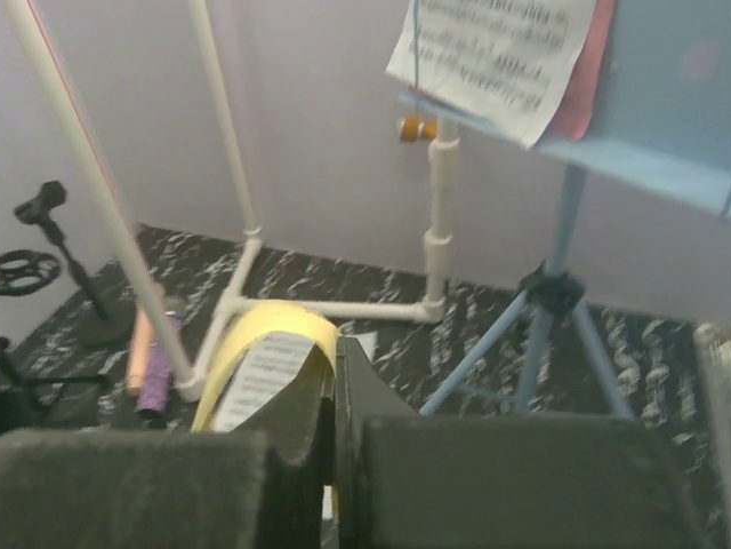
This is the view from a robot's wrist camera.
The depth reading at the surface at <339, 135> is 33 in.
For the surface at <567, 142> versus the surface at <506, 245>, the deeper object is the surface at <506, 245>.
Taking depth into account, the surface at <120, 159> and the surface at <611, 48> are 39 in apart.
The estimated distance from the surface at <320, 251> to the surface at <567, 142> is 27 in.
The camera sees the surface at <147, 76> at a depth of 35 in.
